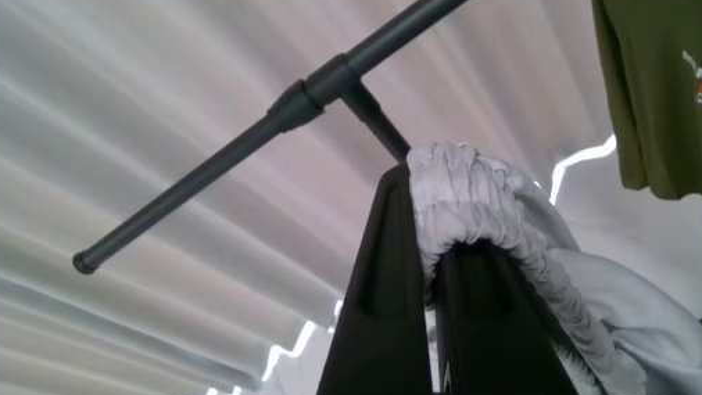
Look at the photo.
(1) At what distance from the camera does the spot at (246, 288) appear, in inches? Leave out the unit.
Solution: 60.4
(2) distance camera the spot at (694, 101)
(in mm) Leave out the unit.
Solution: 517
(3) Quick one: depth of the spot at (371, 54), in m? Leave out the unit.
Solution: 0.344
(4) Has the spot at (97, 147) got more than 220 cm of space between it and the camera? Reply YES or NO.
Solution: NO
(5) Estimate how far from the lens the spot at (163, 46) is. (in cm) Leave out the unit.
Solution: 98.4
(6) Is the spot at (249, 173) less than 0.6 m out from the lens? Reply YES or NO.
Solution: NO
